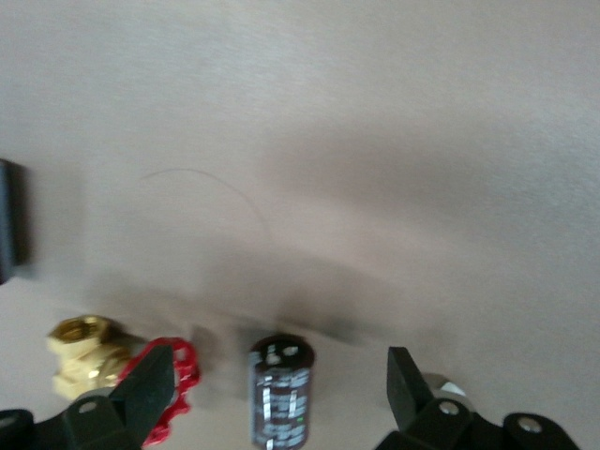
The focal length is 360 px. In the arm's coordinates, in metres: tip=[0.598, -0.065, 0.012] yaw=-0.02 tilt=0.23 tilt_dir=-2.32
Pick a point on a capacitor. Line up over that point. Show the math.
Capacitor: pixel (279, 397)
Going straight down, the gripper lands at: (280, 366)
Error right in the picture ≈ 0.002 m
Error up in the picture ≈ -0.006 m
Picture right, in the arm's axes = (cos(yaw), sin(yaw)) = (cos(-0.02), sin(-0.02)) = (1.000, -0.020)
Picture up, in the arm's axes = (-sin(yaw), cos(yaw)) = (0.020, 1.000)
Move = error right × picture right + error up × picture up = 0.002 × (1.000, -0.020) + (-0.006) × (0.020, 1.000) = (0.002, -0.006) m
Goal = tip + move = (0.598, -0.065) + (0.002, -0.006) = (0.600, -0.071) m
Length of the move = √(0.002² + (-0.006)²) = 0.006 m
Lined up before moving (within 0.02 m)? 0.006 < 0.02, so yes
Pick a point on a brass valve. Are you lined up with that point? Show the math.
Brass valve: pixel (85, 360)
Going straight down, the gripper lands at: (280, 366)
Error right in the picture ≈ -0.094 m
Error up in the picture ≈ -0.002 m
Picture right, in the arm's axes = (cos(yaw), sin(yaw)) = (cos(-0.02), sin(-0.02)) = (1.000, -0.020)
Picture up, in the arm's axes = (-sin(yaw), cos(yaw)) = (0.020, 1.000)
Move = error right × picture right + error up × picture up = -0.094 × (1.000, -0.020) + (-0.002) × (0.020, 1.000) = (-0.094, 0.000) m
Goal = tip + move = (0.598, -0.065) + (-0.094, 0.000) = (0.504, -0.065) m
Length of the move = √((-0.094)² + 0.000²) = 0.094 m
Lined up (within 0.02 m)? 0.094 ≥ 0.02, so no
